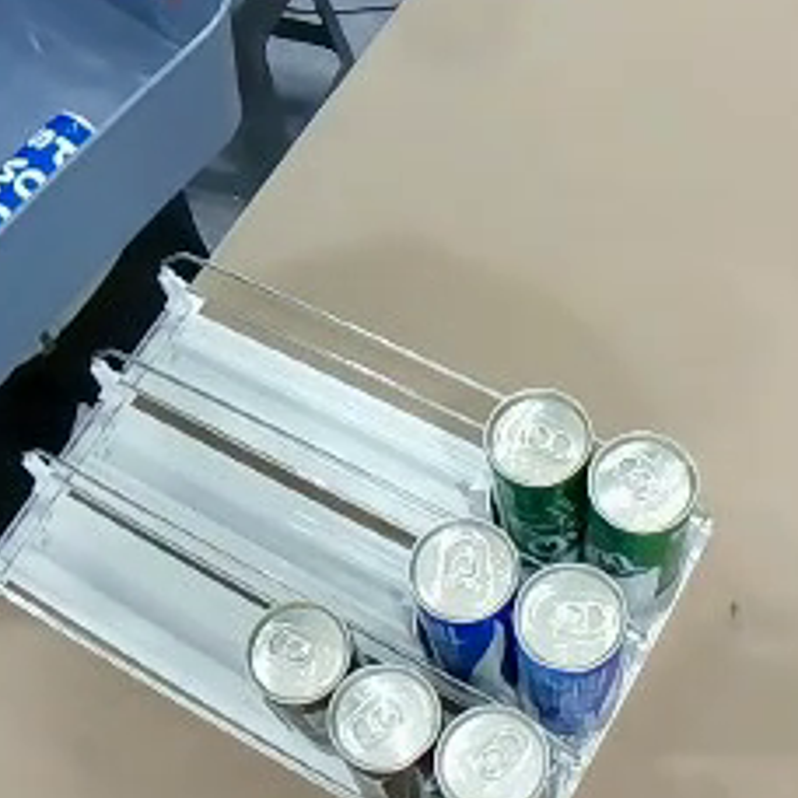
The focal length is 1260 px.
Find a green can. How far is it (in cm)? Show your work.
Position in the image: (645, 481)
Opposite edges: (591, 522), (689, 526)
Apparent size = √((689 − 591)² + (526 − 522)²) = 98 px
Actual size ≈ 4.6 cm
Distance from the camera = focal length × actual size / apparent size = 1260 × 4.6 / 98 = 59.1 cm
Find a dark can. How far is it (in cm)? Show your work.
Position in the image: (533, 435)
Opposite edges: (491, 476), (582, 476)
Apparent size = 582 − 491 = 91 px
Actual size ≈ 4.3 cm
Distance from the camera = focal length × actual size / apparent size = 1260 × 4.3 / 91 = 59.5 cm
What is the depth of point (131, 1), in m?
0.620
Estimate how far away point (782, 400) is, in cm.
74.6
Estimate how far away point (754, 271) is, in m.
0.784
